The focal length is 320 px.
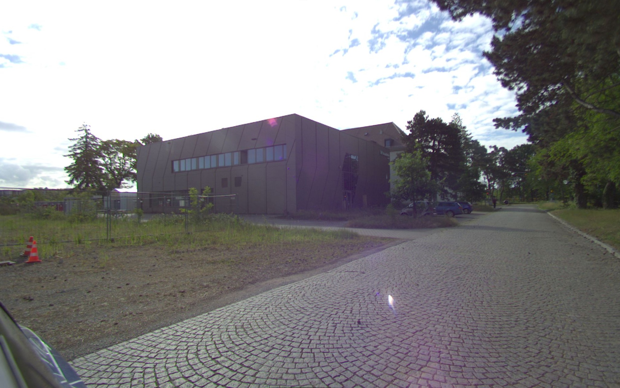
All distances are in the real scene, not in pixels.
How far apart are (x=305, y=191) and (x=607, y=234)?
2434 centimetres

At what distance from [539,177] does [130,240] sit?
47.1 m

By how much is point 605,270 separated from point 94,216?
108 feet

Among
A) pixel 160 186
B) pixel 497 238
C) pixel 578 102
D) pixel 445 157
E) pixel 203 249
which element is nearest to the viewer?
pixel 203 249

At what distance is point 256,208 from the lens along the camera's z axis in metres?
34.9

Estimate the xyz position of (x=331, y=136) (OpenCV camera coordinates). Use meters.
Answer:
(3.07, -6.55, 38.32)

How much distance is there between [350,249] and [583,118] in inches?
544

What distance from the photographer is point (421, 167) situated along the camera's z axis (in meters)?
22.3

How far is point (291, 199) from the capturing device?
106 ft

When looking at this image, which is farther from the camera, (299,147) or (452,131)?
(452,131)

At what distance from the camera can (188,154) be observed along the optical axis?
137ft

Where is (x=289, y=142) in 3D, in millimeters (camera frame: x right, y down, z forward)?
(-1610, -4982, 32681)

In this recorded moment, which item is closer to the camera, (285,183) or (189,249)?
(189,249)

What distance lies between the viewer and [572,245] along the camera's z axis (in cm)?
1047

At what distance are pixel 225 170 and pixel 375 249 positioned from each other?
30.3 metres

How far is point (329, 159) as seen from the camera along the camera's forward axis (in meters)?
37.6

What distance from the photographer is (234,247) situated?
36.9ft

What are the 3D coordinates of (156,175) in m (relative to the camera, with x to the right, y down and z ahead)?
(-21.29, -2.42, 45.97)

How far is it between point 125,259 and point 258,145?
27.1 metres

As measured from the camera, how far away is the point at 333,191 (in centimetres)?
3856

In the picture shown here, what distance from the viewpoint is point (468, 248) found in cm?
1009

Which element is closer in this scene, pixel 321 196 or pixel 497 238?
pixel 497 238

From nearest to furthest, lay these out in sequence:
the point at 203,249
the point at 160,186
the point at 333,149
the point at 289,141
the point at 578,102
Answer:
the point at 203,249
the point at 578,102
the point at 289,141
the point at 333,149
the point at 160,186
